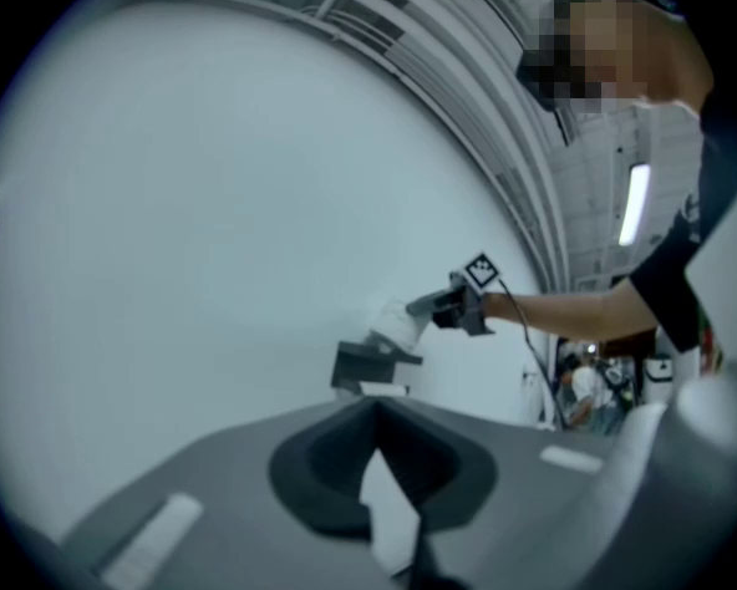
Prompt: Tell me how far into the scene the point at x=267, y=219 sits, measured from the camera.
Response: Measured from the camera, the point at x=267, y=219 is 33.3 cm away.

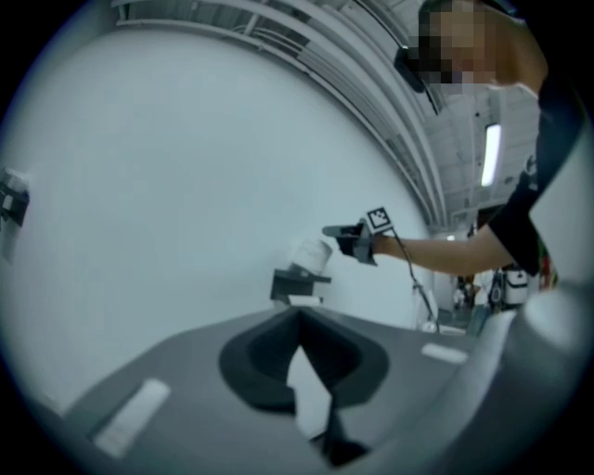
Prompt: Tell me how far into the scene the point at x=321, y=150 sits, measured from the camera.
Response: Measured from the camera, the point at x=321, y=150 is 67.3 cm away.

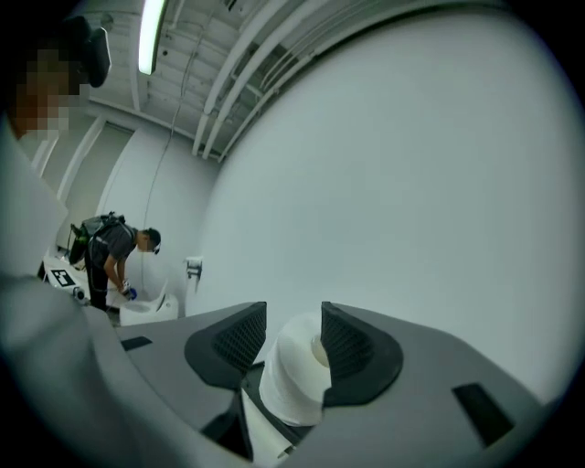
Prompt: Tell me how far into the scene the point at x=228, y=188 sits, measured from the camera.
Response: Measured from the camera, the point at x=228, y=188 is 94.6 cm away.

